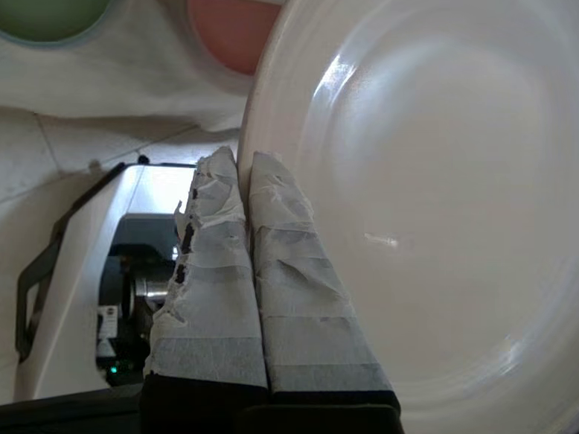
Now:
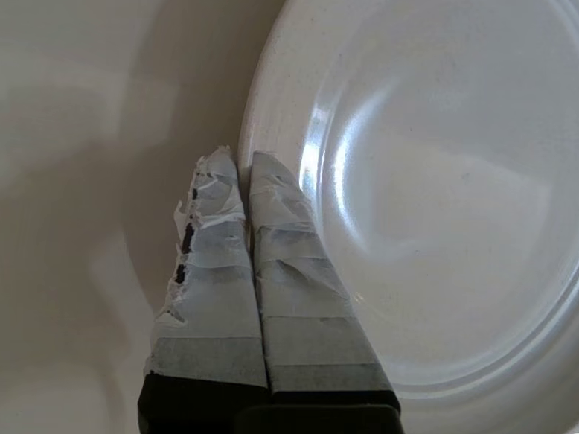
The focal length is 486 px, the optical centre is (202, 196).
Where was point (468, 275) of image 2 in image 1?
out of view
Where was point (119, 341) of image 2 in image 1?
out of view
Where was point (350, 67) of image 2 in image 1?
out of view
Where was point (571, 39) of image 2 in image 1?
out of view
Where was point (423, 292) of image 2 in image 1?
out of view
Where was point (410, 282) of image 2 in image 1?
out of view
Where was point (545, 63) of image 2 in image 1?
out of view
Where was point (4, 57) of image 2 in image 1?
out of view
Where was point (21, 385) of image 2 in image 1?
out of view
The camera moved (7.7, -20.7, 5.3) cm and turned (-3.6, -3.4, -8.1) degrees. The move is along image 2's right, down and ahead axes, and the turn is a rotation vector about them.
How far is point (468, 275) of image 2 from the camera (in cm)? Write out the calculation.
Match in image 1: out of view, so can't triangulate
Depth by eye ≈ 20.1 cm
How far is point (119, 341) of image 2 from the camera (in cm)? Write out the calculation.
Match in image 1: out of view, so can't triangulate
Depth by eye ≈ 14.7 cm
